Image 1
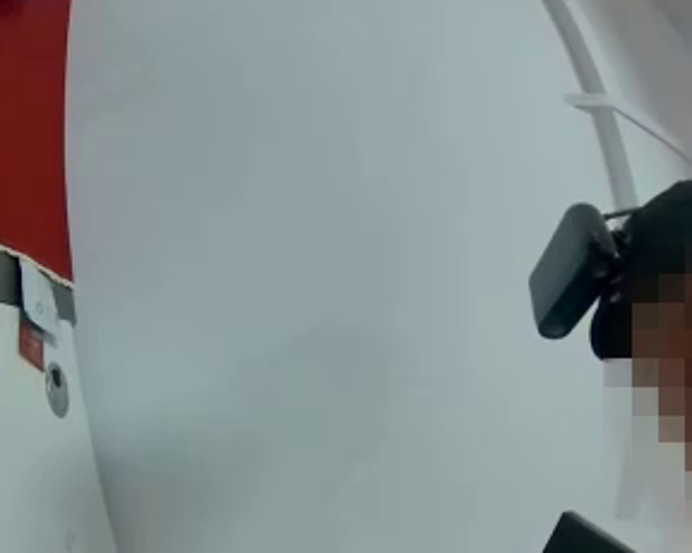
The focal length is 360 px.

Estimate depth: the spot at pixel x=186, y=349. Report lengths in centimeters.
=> 44.1
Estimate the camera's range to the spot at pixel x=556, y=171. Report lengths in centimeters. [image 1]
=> 71.4
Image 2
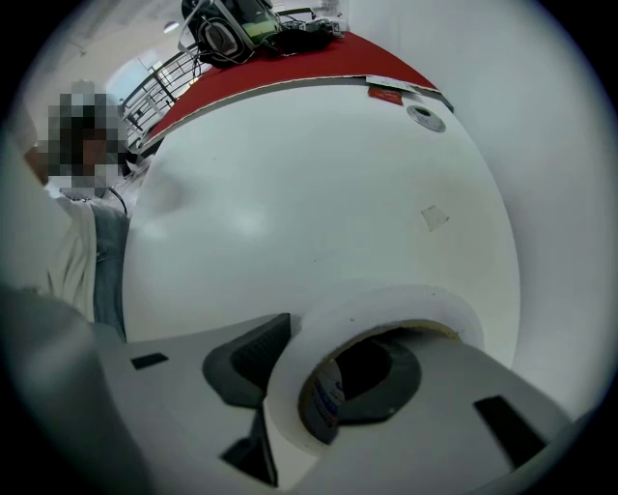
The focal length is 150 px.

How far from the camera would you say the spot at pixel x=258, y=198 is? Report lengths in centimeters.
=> 13.2
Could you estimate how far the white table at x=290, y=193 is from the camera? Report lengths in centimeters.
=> 13.1
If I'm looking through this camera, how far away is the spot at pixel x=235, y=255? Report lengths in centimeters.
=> 12.2
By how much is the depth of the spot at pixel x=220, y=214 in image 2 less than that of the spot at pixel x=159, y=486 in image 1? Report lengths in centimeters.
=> 25.3
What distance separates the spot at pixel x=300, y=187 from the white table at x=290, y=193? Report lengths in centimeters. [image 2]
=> 1.2
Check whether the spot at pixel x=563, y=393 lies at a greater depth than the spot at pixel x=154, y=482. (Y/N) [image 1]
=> Y
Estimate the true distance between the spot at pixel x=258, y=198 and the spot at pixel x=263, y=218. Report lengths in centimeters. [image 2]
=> 2.2
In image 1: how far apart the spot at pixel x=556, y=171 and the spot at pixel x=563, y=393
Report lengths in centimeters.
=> 40.8
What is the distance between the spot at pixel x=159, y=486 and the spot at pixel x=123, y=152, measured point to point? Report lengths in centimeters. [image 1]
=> 48.8
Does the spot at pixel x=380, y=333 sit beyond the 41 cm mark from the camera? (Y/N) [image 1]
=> Y
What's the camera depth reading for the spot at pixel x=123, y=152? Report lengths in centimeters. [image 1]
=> 48.1
